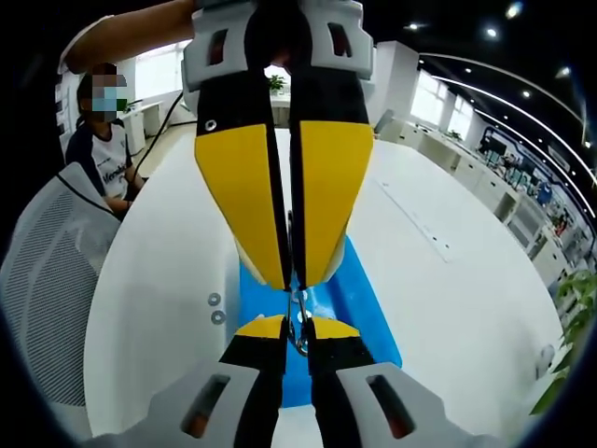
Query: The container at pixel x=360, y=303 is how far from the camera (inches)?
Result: 7
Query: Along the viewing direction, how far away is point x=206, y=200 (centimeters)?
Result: 33
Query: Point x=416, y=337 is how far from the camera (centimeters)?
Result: 18
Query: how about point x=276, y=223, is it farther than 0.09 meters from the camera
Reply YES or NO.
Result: NO
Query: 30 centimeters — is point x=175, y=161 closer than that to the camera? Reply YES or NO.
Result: NO
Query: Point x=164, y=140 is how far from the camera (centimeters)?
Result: 273
